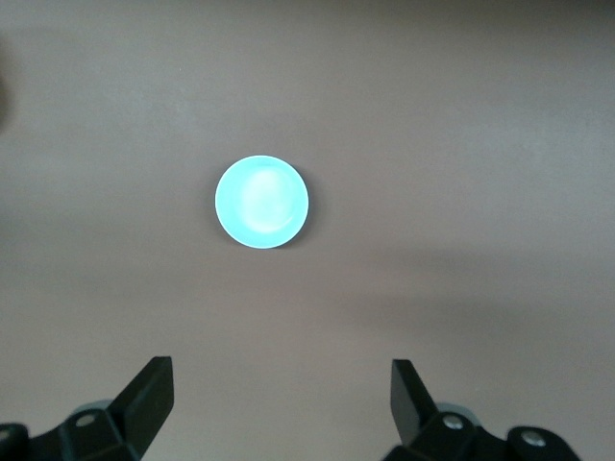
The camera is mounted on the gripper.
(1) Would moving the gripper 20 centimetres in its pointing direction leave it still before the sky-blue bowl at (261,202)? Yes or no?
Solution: yes
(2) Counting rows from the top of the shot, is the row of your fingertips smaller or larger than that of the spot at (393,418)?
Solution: smaller
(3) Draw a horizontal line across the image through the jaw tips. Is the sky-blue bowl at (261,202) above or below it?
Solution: above
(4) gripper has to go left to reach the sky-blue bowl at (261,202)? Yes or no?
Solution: yes
